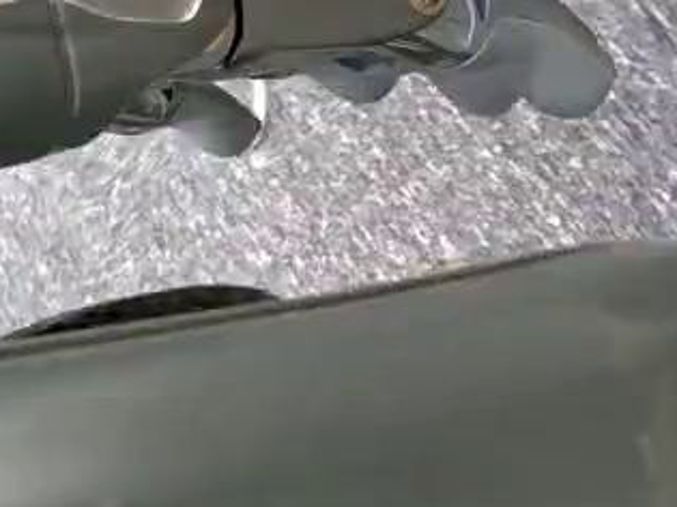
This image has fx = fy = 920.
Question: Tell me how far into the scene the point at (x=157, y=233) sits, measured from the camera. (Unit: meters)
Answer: Its depth is about 0.790 m.

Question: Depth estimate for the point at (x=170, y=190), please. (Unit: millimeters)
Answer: Its depth is about 785 mm.

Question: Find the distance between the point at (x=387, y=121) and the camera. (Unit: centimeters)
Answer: 68.2 cm from the camera.

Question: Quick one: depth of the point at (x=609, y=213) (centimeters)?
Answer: Around 59.1 cm.

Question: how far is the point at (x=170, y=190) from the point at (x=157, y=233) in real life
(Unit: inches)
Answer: Somewhere around 1.5 in.

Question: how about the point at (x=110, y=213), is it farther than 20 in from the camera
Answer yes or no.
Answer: Yes.

